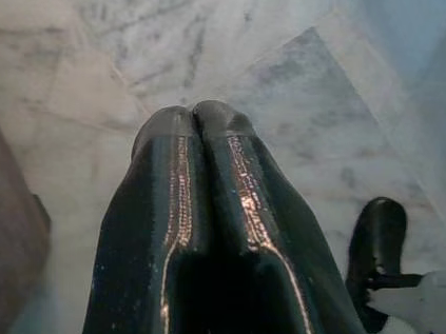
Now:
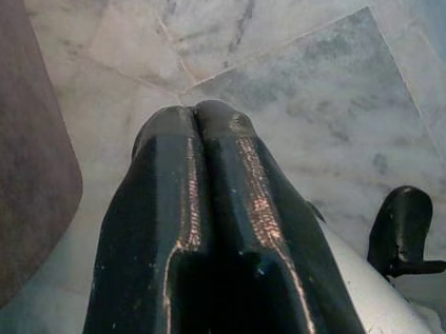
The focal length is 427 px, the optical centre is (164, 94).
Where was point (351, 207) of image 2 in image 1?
[326, 224]
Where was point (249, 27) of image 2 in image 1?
[201, 62]
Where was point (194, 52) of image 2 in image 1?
[151, 93]
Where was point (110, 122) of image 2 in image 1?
[77, 174]
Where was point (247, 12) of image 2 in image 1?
[197, 47]
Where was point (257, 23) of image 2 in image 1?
[208, 57]
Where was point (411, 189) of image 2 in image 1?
[385, 200]
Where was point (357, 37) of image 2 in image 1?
[307, 57]
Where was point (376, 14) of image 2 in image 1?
[322, 32]
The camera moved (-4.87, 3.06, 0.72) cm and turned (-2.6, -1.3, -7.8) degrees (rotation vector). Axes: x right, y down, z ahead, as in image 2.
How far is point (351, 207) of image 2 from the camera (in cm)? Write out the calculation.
Same point in image 1: (326, 224)
Lens distortion: small
Corrected for the turn = (326, 224) rotated by (2.6, 1.3, 7.8) degrees = (317, 225)
Parallax in x = 317 − 351 = -34 px
Pixels from centre = 317 − 164 = 153 px
Depth = (focal length × move right − pixels from centre × move ahead) ÷ parallax = (427 × (-4.87) − 153 × 0.72) ÷ (-34) = (-2079.49 − 110.16) ÷ (-34) = -2189.65 ÷ (-34) = 64.4 cm
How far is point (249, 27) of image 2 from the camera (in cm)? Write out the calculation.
Same point in image 1: (201, 62)
Lens distortion: small
Corrected for the turn = (201, 62) rotated by (2.6, 1.3, 7.8) degrees = (216, 48)
Parallax in x = 216 − 249 = -33 px
Pixels from centre = 216 − 164 = 52 px
Depth = (focal length × move right − pixels from centre × move ahead) ÷ parallax = (427 × (-4.87) − 52 × 0.72) ÷ (-33) = (-2079.49 − 37.44) ÷ (-33) = -2116.93 ÷ (-33) = 64.1 cm
